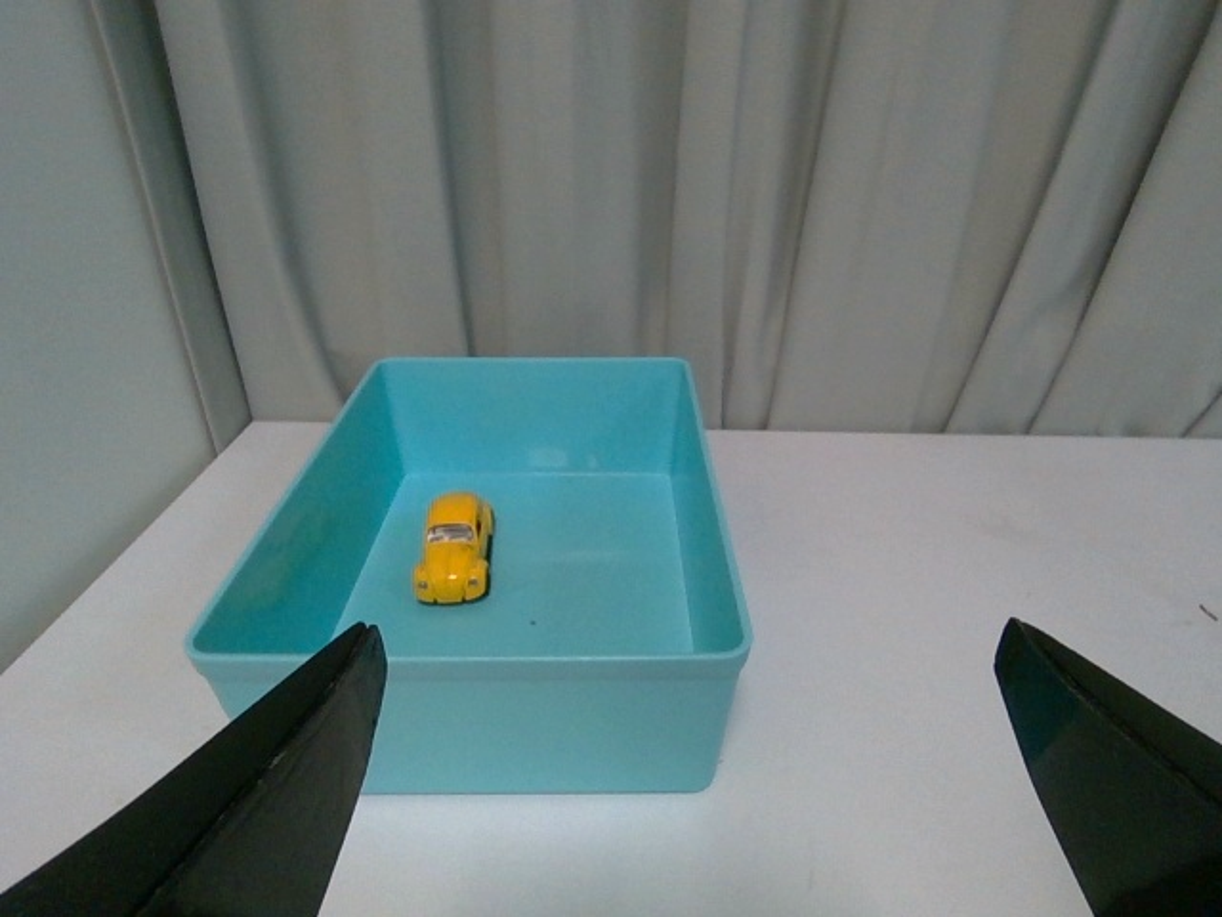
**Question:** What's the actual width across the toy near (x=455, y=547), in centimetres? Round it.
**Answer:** About 4 centimetres, judging by the image.

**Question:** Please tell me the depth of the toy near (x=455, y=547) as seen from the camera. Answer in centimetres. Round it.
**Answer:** The toy near (x=455, y=547) sits about 48 centimetres away.

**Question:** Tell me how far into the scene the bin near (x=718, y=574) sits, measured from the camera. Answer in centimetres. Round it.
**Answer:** Somewhere near 36 centimetres.

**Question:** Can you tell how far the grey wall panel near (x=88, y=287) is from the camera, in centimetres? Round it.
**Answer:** 50 centimetres from the camera.

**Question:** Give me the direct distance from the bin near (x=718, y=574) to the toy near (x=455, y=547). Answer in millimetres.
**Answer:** Close to 186 millimetres.

